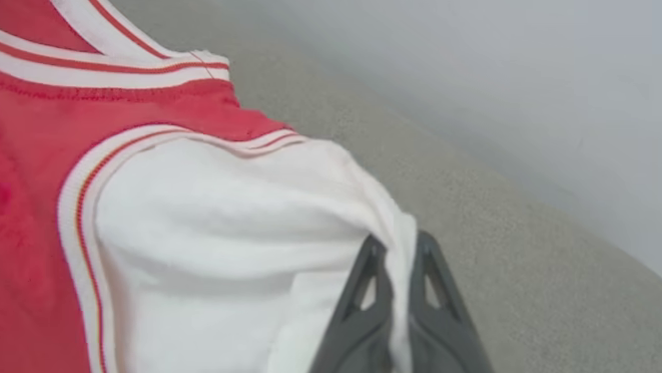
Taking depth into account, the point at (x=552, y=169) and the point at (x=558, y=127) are 6.6 cm apart.
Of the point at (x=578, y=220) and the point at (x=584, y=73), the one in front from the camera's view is the point at (x=584, y=73).
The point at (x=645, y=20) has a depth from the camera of 44.5 cm.
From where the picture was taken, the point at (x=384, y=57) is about 64.4 cm away.
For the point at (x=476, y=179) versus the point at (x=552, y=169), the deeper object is the point at (x=552, y=169).
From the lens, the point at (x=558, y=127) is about 56.9 cm away.
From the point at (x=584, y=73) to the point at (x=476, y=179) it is 19.1 cm.
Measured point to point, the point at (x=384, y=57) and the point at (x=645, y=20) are 30.7 cm apart.
